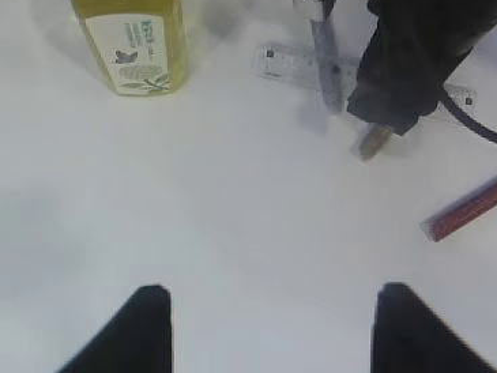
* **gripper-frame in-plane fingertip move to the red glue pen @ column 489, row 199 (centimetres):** 16 to the right / 13 down
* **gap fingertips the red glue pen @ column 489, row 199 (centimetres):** 39
